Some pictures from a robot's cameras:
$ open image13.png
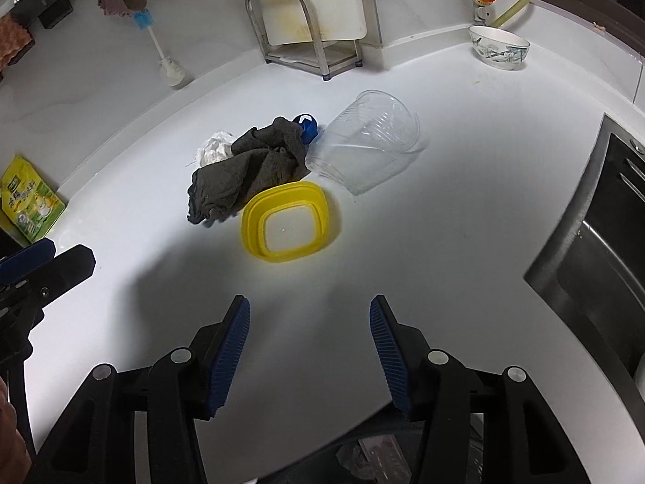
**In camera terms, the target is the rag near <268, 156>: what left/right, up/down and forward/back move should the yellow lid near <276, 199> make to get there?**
left 0.007 m, up 0.039 m, back 0.005 m

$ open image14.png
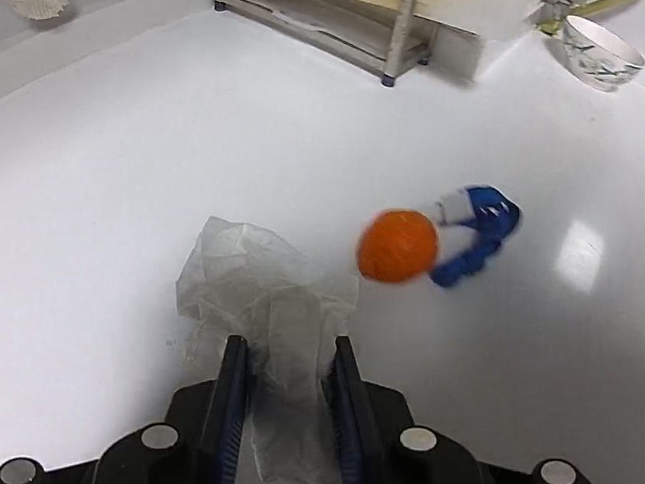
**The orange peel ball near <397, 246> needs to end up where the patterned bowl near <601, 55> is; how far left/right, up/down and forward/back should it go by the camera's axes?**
right 0.305 m, up 0.212 m, forward 0.184 m

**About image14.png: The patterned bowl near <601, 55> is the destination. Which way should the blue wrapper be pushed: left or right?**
right

